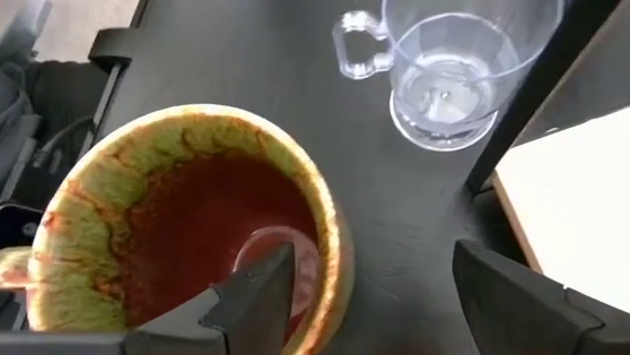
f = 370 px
- gripper translation to the mug at (197, 181): Left by 3 inches, up by 0 inches, forward by 2 inches.
